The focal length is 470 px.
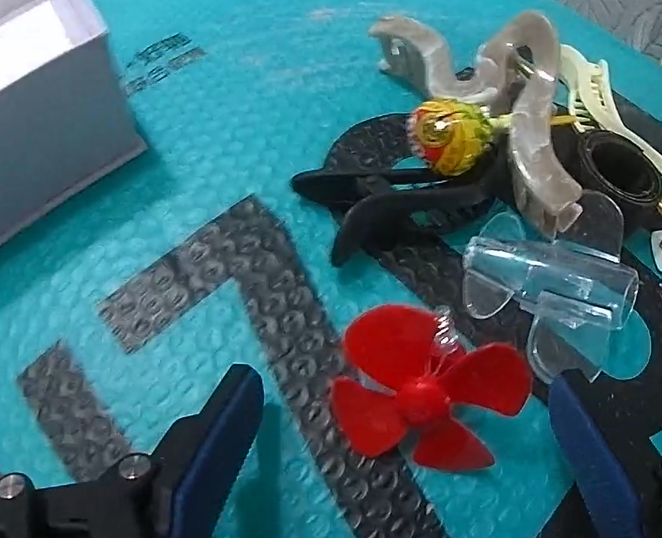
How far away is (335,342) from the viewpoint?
0.463 feet

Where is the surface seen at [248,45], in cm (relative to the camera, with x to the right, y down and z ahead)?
(-4.5, -11.2, 21.6)

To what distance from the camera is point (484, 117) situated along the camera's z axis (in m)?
0.148

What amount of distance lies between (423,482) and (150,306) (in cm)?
9.9

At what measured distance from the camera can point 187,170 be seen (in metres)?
0.173

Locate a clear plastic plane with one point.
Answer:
(556,288)

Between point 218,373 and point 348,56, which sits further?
point 348,56

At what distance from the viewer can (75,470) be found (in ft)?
0.379

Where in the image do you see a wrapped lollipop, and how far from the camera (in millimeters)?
(449,127), 136 millimeters

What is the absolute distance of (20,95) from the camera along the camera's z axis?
121mm

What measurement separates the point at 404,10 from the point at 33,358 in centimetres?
25.8

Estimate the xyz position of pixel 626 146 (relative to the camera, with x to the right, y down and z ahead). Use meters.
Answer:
(0.123, -0.051, 0.162)

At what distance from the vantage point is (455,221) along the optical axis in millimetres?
164

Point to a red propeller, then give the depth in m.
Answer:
(427, 398), 0.108 m

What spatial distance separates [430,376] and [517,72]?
4.94 inches

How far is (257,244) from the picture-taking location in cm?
15.7

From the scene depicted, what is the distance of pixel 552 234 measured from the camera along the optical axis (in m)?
0.145

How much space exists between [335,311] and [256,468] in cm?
5.4

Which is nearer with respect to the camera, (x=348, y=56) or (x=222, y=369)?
(x=222, y=369)

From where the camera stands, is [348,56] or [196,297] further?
[348,56]
